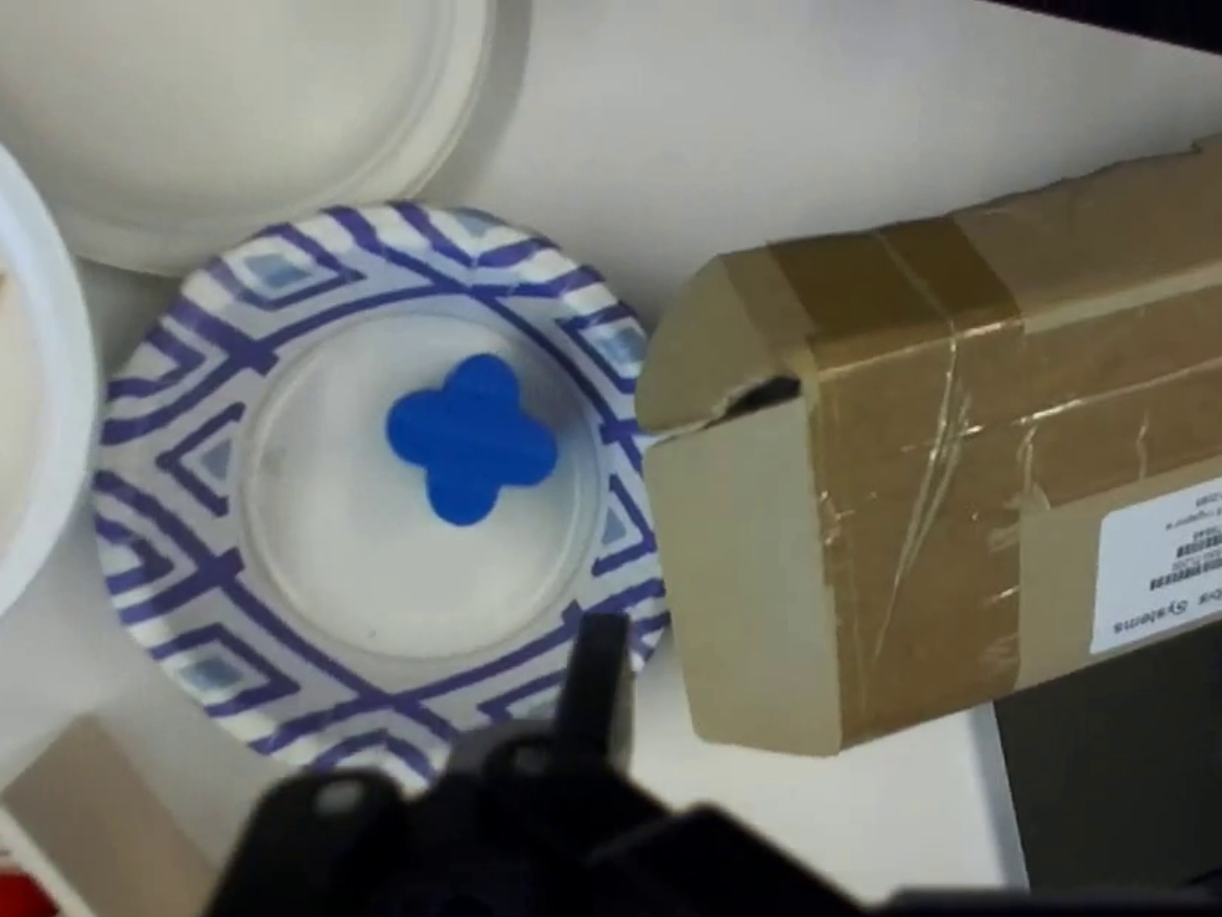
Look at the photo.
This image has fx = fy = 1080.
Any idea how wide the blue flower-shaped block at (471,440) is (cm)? ~3.1 cm
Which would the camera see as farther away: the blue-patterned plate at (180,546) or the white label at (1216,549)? The white label
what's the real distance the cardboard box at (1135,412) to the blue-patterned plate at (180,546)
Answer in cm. ~24.9 cm
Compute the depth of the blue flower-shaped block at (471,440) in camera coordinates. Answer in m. ~0.278 m
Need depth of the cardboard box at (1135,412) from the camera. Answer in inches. ~11.1 in
